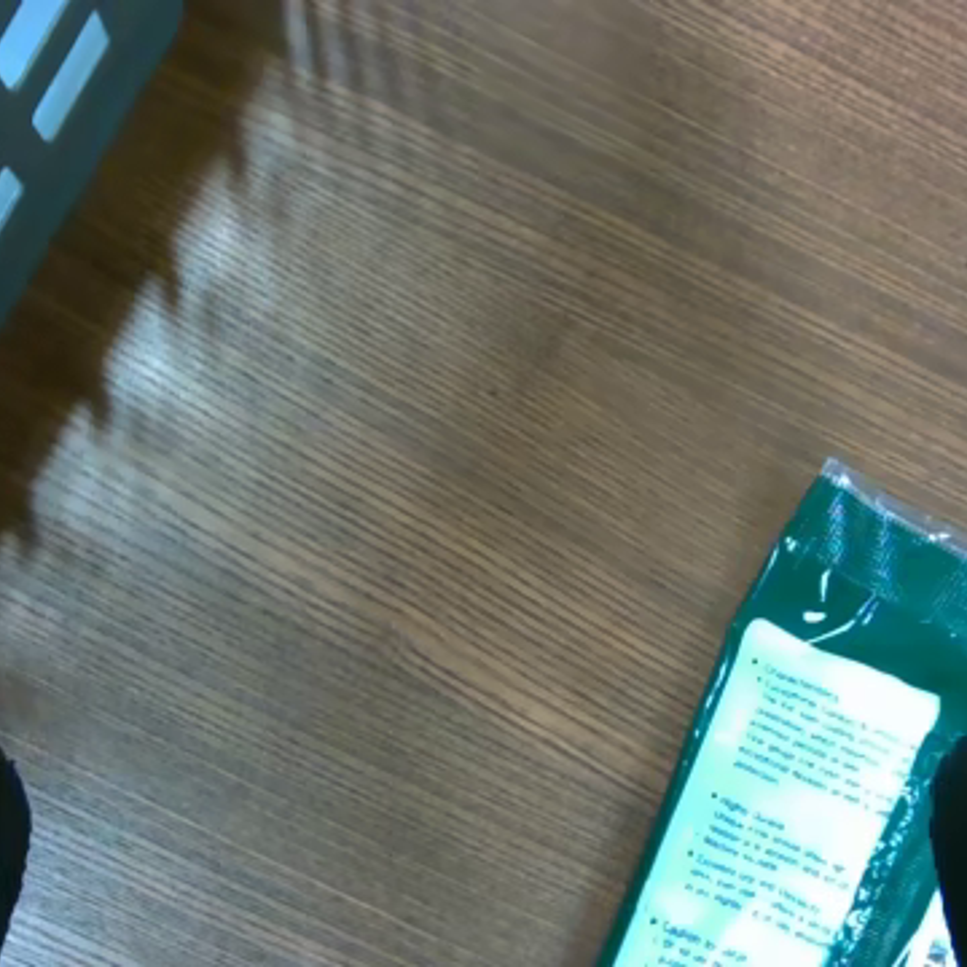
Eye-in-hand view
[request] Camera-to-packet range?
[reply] In this image, the depth of the packet is roughly 22.9 centimetres.
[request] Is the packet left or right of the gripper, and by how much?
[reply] The horizontal offset in the image from the tool tip to the packet is 11.4 centimetres to the right.
